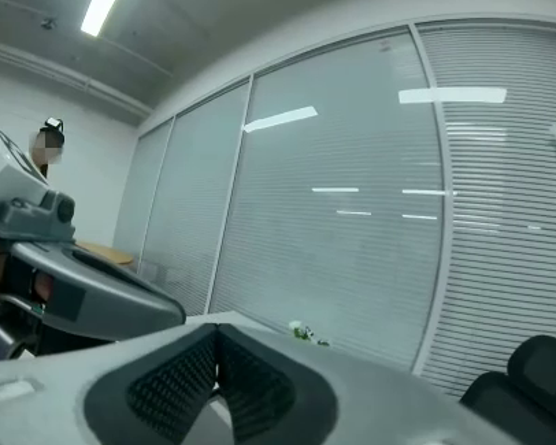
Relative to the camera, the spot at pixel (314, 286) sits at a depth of 94 cm.
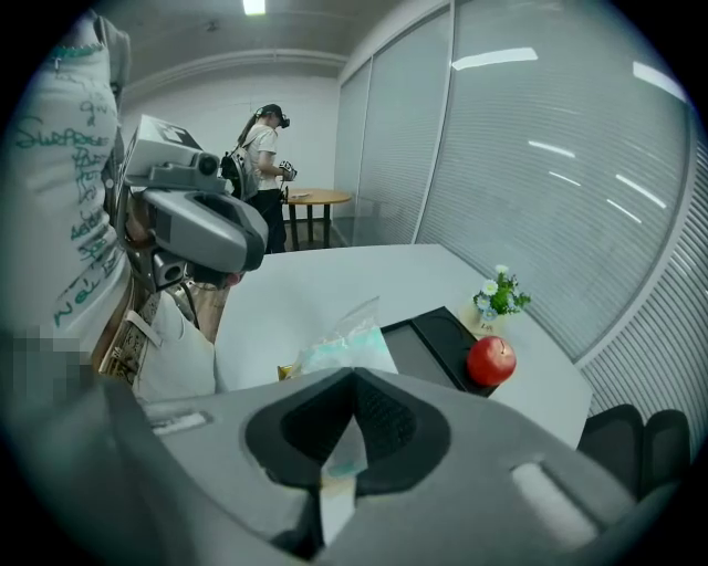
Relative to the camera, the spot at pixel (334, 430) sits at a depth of 8 cm.
